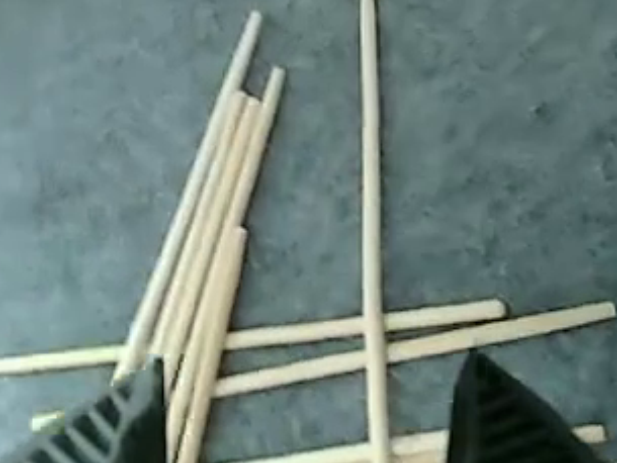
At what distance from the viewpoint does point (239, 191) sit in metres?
0.314

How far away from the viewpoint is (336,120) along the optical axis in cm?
31.9

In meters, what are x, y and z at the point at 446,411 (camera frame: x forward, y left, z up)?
(0.271, -0.040, -0.053)

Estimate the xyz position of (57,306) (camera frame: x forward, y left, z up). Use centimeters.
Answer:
(32.7, 9.1, -2.7)

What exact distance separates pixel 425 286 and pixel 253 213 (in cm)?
6.6

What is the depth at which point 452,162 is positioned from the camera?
0.299 metres

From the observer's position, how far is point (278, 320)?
0.977 feet

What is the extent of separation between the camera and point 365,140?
310mm

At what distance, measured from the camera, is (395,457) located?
0.267 m

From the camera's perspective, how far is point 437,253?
0.290m

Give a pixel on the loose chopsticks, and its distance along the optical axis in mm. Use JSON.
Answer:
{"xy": [221, 247], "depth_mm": 306}

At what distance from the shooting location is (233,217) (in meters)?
0.310

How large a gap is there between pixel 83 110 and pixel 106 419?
0.862 feet

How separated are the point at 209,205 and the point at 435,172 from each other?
0.257 ft

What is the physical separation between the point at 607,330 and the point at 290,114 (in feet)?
0.425
